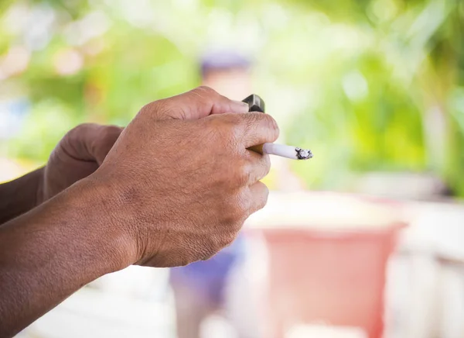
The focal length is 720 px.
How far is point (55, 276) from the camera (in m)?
0.416
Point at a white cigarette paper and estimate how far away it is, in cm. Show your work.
Location: (287, 151)
Edge pixels: (263, 147), (312, 155)
Apparent size = √((312 − 263)² + (155 − 147)²) = 50 px
Real size ≈ 3.3 cm
Distance from the camera = focal length × real size ÷ apparent size = 720 × 3.3 ÷ 50 = 47.5 cm
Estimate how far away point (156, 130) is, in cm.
46.0
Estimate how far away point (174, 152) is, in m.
0.456
